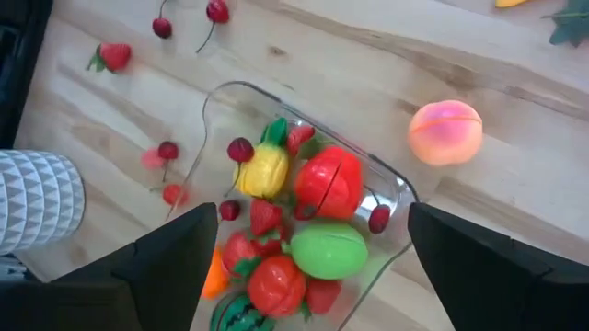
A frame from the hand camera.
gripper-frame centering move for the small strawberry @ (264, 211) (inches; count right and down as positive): [-1, 3]
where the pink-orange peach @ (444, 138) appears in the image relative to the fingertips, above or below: above
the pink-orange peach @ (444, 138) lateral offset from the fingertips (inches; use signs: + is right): 4
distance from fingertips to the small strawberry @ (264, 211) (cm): 17
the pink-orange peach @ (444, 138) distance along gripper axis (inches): 5
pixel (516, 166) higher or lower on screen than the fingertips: higher
